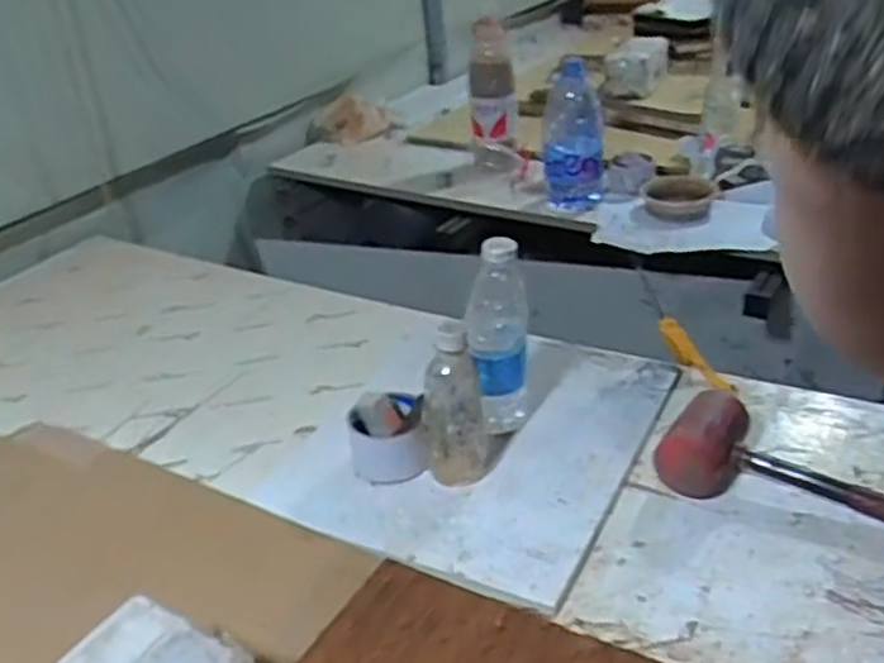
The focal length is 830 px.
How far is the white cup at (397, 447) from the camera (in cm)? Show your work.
Edge pixels: (386, 392), (386, 484)
Physical span: about 9.5 cm
Apparent span = 484 - 392 = 92 px
Distance = focal length * physical span / apparent span = 830 * 9.5 / 92 = 85.7 cm
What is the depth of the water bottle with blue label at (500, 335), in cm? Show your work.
Edge pixels: (496, 237), (496, 435)
Physical span: about 20.2 cm
Apparent span = 435 - 237 = 198 px
Distance = focal length * physical span / apparent span = 830 * 20.2 / 198 = 84.7 cm
